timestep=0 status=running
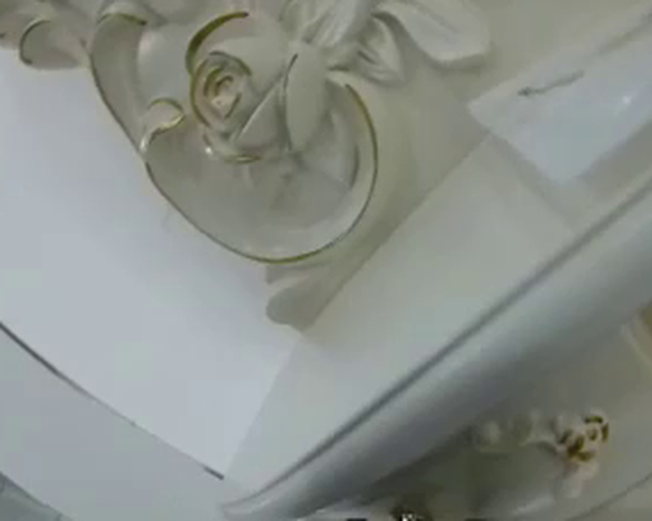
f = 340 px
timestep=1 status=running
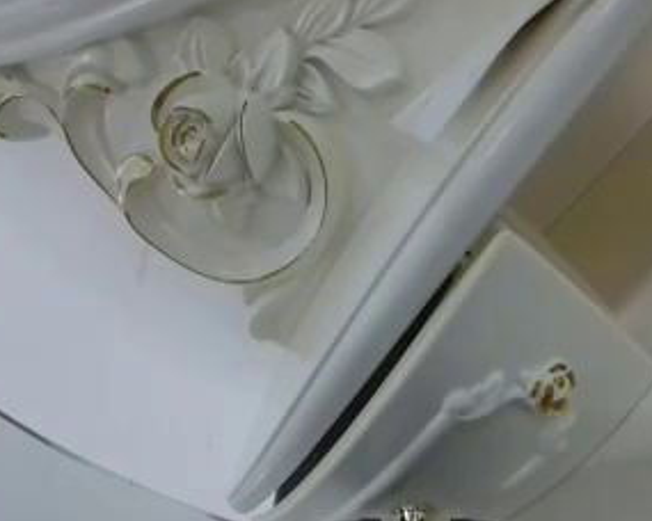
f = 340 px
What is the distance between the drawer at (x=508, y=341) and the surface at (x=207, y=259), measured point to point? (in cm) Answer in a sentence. The vector from the drawer at (x=508, y=341) to the surface at (x=207, y=259) has a length of 18.7 cm.
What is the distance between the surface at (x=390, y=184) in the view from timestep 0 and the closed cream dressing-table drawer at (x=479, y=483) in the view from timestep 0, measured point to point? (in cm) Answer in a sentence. The closed cream dressing-table drawer at (x=479, y=483) in the view from timestep 0 lies at a distance from the surface at (x=390, y=184) in the view from timestep 0 of about 13.0 cm.
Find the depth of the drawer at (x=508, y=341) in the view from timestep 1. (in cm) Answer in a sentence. The distance from the camera to the drawer at (x=508, y=341) in the view from timestep 1 is 7.9 cm.
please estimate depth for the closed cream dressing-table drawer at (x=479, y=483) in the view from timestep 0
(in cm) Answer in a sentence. Measured from the camera, the closed cream dressing-table drawer at (x=479, y=483) in the view from timestep 0 is 8.5 cm away.
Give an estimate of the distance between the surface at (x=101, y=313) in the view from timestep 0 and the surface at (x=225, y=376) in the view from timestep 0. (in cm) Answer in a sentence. Taking depth into account, the surface at (x=101, y=313) in the view from timestep 0 and the surface at (x=225, y=376) in the view from timestep 0 are 20.4 cm apart.
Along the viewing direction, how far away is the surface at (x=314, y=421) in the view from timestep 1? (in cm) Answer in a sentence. The surface at (x=314, y=421) in the view from timestep 1 is at a depth of 8.4 cm.
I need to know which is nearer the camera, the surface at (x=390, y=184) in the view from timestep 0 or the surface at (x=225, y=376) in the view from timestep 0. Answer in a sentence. Looking at the surface at (x=390, y=184) in the view from timestep 0 and the surface at (x=225, y=376) in the view from timestep 0, what sits nearer the lens is the surface at (x=390, y=184) in the view from timestep 0.
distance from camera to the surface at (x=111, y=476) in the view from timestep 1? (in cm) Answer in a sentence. The distance from the camera to the surface at (x=111, y=476) in the view from timestep 1 comes out to 64.4 cm.
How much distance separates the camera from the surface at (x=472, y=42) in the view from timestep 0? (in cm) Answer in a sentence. Relative to the camera, the surface at (x=472, y=42) in the view from timestep 0 sits at a depth of 12.2 cm.
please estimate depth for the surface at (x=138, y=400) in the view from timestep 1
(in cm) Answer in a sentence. The range from the camera to the surface at (x=138, y=400) in the view from timestep 1 is 46.0 cm.
